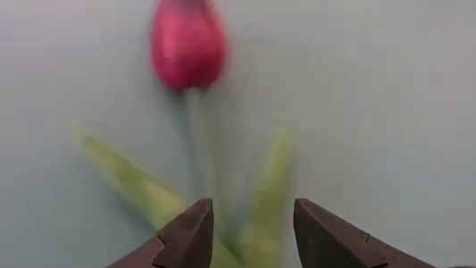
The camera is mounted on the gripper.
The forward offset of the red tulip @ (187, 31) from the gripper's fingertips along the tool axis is 2.7 centimeters.
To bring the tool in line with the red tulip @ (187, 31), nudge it left.
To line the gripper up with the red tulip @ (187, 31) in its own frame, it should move 2.7 centimeters left and 6.5 centimeters up.
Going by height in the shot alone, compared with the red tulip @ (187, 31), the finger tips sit lower.
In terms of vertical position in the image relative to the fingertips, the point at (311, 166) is further up.
